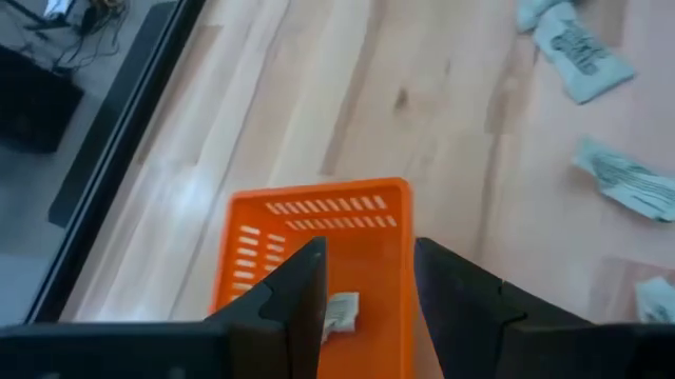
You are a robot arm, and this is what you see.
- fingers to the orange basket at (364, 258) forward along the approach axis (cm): 9.6
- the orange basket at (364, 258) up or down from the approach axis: down
